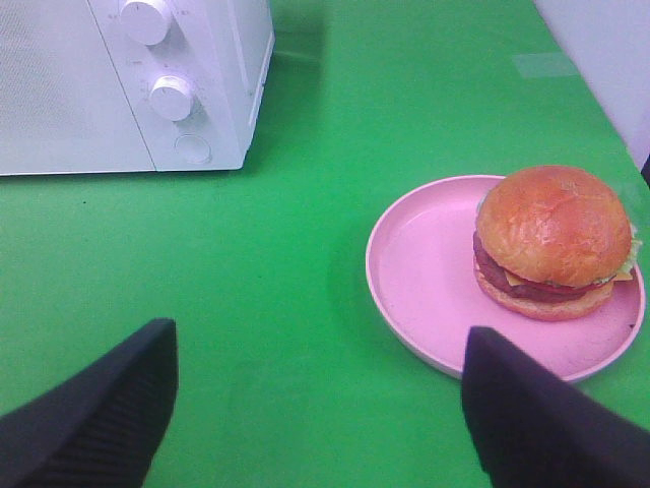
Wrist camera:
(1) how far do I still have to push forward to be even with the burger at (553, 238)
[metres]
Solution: 0.199m
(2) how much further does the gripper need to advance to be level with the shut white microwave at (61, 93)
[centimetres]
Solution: 37.8cm
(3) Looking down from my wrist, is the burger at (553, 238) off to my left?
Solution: no
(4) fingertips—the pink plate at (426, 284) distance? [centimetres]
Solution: 30.9cm
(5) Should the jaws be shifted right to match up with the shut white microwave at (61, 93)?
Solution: no
